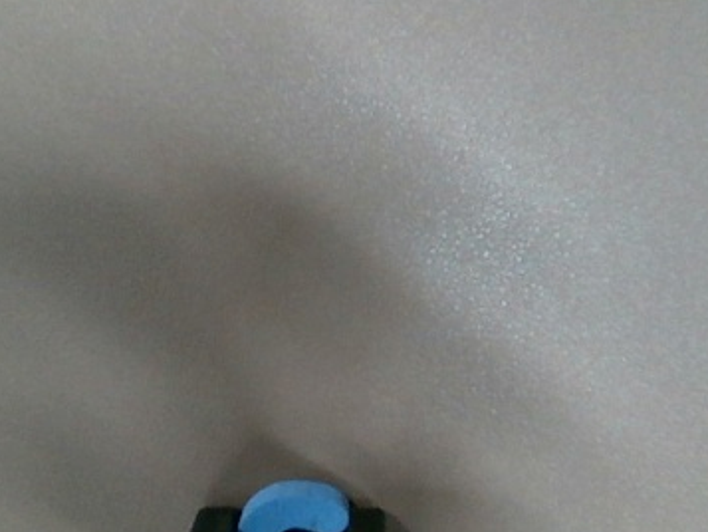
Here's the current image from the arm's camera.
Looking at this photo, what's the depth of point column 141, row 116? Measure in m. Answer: Approx. 0.146 meters.
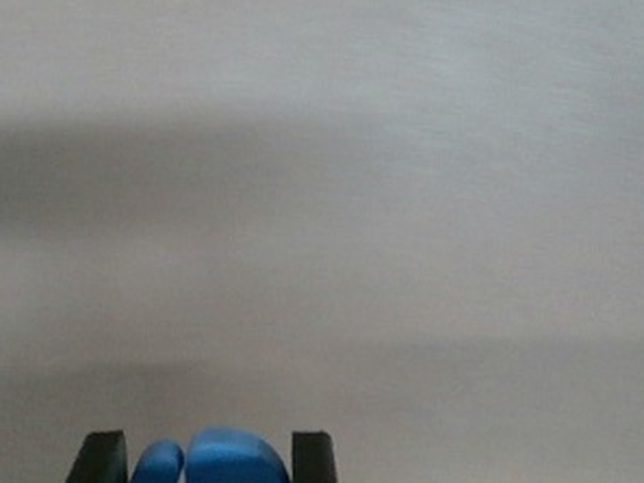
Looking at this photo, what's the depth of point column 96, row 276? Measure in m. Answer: Approx. 0.219 meters.
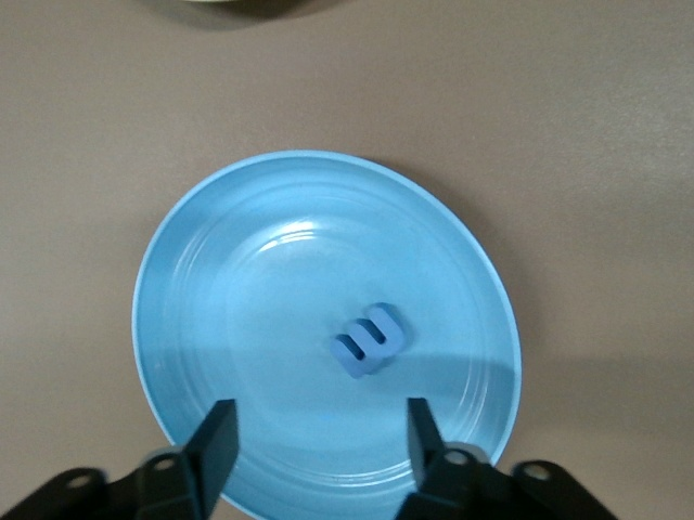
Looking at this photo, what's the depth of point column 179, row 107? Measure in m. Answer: Approx. 0.224 meters.
